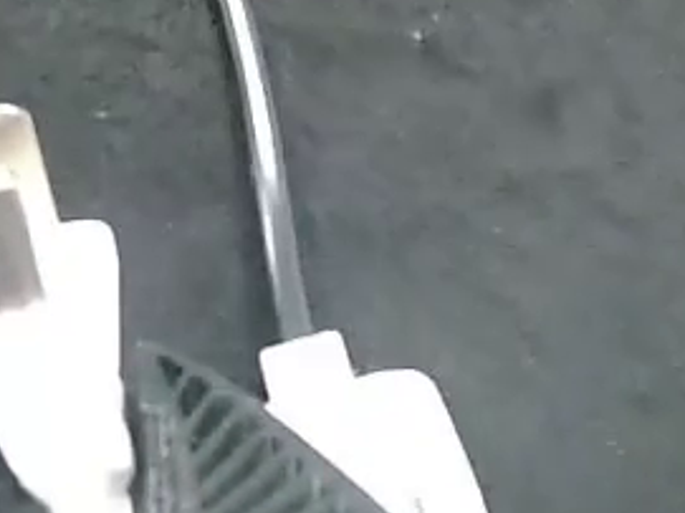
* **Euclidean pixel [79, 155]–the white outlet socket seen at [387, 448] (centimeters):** 5.9
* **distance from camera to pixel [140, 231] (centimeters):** 16.2
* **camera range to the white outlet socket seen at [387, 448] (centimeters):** 14.6
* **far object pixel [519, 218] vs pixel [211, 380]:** pixel [519, 218]
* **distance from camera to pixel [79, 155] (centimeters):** 16.1
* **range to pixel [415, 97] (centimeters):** 17.8
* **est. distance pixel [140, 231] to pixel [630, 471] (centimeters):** 8.0
